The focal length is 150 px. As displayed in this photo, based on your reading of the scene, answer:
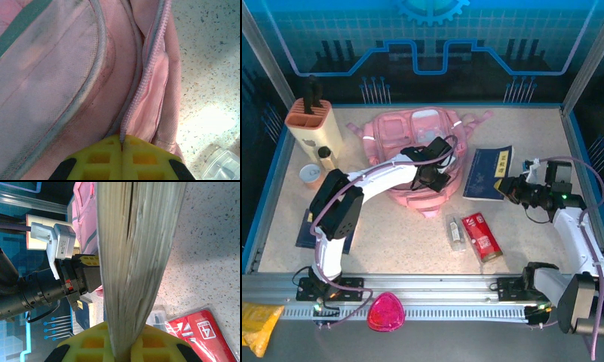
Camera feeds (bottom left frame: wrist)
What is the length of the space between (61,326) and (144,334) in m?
0.877

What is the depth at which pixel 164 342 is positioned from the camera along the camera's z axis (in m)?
0.070

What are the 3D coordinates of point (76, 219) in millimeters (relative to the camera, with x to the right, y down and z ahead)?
(-156, -192, 514)

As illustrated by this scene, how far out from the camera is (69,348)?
0.060 meters

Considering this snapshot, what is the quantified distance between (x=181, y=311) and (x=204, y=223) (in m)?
0.137

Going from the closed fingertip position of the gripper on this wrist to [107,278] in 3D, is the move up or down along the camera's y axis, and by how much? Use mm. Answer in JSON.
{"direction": "up", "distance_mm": 33}

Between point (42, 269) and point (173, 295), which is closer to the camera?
point (173, 295)

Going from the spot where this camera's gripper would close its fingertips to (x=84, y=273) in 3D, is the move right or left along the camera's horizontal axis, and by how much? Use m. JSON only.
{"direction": "left", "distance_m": 0.061}

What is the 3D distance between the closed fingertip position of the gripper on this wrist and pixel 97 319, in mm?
451

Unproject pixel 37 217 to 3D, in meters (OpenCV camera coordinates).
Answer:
(-0.327, -0.222, 0.571)

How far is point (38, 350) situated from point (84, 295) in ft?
1.420

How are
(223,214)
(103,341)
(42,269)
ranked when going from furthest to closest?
(42,269)
(223,214)
(103,341)

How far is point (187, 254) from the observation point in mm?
226

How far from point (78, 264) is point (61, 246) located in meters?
0.051

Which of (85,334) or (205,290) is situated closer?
(85,334)

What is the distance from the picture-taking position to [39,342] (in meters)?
0.761

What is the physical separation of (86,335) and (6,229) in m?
0.659

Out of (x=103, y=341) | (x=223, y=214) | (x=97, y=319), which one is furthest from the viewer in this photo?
(x=97, y=319)

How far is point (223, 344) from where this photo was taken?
0.182m

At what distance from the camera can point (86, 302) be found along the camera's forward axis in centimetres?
55.7

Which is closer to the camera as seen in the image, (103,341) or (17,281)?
(103,341)

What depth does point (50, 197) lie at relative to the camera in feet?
2.608

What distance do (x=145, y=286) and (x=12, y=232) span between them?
685 mm

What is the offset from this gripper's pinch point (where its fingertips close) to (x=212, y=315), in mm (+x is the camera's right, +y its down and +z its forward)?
(123, 22, 103)

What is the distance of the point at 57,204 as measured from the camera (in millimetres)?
853

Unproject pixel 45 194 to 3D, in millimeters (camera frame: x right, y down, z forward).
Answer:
(-392, -415, 764)

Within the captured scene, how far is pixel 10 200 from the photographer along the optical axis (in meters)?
0.733
